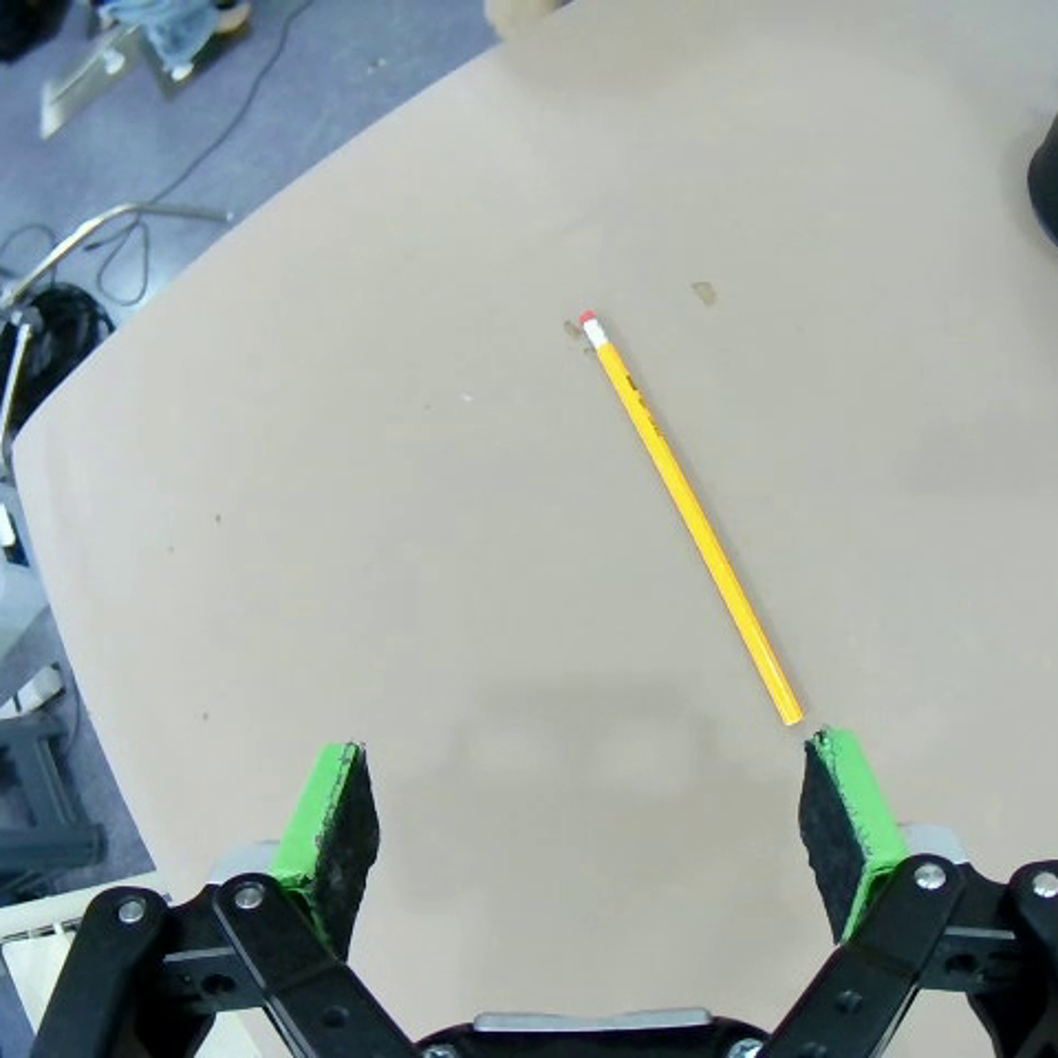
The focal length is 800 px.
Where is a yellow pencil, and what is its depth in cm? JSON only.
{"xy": [609, 353], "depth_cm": 32.2}
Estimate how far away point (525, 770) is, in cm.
31.3
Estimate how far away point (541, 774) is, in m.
0.311
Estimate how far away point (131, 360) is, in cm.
39.3
